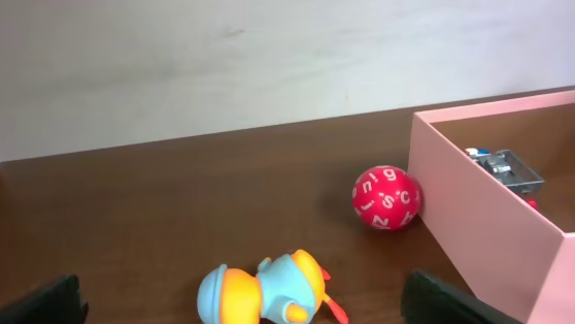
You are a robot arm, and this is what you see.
The gripper should point straight at the duck toy at (x=280, y=295). How far must it move in each in-plane direction in millimeters? Roughly is fine. Just the number. Count right and down as positive. Answer: (26, 120)
How far must I push the gripper forward so the fingertips line up with the red numbered ball at (x=385, y=190) in millimeters? Roughly is fine. Just the number. Answer: 208
Determine the left-right offset of the red numbered ball at (x=385, y=190) from the fingertips. Answer in millimeters. Roughly is fine. Just the number. Positive means right. Answer: 133
How far in front of the tool tip does the duck toy at (x=280, y=295) sit along the approach axis, ignoring sideways offset in millimeters? Roughly is fine. Just the number. Answer: 112
